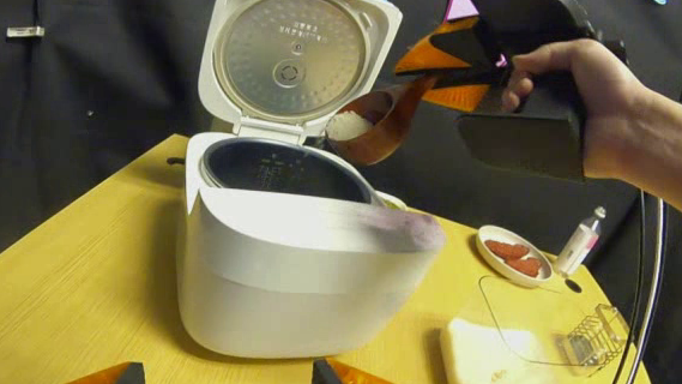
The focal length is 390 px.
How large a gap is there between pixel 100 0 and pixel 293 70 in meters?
0.591

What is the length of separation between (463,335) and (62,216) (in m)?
0.580

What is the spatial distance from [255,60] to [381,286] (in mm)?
349

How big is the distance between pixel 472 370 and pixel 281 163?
40.5 centimetres

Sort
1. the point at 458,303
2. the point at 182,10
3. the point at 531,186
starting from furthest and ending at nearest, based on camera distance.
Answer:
1. the point at 531,186
2. the point at 182,10
3. the point at 458,303

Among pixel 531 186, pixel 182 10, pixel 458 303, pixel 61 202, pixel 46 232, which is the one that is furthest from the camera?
pixel 531 186

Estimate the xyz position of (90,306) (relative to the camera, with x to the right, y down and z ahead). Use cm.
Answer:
(-25.2, 14.0, 31.9)

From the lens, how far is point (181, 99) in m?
0.820

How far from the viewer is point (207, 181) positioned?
0.373 metres

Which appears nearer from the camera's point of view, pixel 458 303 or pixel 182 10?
pixel 458 303

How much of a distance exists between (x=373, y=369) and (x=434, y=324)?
0.497 ft

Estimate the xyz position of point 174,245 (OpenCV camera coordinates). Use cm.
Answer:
(-21.9, 8.3, 47.1)

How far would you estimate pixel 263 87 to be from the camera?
1.612 feet

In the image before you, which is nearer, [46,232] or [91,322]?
[91,322]

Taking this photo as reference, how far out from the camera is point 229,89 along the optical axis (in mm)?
470

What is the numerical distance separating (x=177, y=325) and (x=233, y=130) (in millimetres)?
306

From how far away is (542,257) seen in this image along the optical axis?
81.3 cm

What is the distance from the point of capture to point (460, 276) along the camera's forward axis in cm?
67.8

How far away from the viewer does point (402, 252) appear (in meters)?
0.302

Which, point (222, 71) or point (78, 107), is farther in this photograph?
point (78, 107)

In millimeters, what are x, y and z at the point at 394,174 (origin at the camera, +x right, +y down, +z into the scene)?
(133, -47, 926)

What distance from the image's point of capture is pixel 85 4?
642 millimetres

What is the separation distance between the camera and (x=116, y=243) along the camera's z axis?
0.425 m
